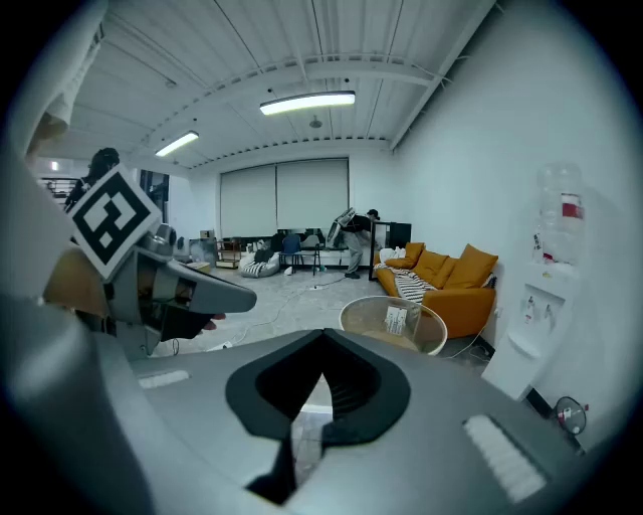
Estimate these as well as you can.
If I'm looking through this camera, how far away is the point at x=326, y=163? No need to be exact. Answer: The camera sees the point at x=326, y=163 at a depth of 3.0 metres.
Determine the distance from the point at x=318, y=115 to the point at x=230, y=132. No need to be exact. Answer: The distance of the point at x=318, y=115 from the point at x=230, y=132 is about 1.6 metres.
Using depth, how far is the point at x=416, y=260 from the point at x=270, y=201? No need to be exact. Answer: The estimated distance from the point at x=270, y=201 to the point at x=416, y=260 is 3.1 metres.
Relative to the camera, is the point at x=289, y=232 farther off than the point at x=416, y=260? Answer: Yes
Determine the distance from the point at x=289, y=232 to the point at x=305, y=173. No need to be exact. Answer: Between the point at x=289, y=232 and the point at x=305, y=173, the distance is 1.4 metres.
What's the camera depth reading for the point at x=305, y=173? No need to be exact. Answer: By my estimate, the point at x=305, y=173 is 3.1 metres from the camera.
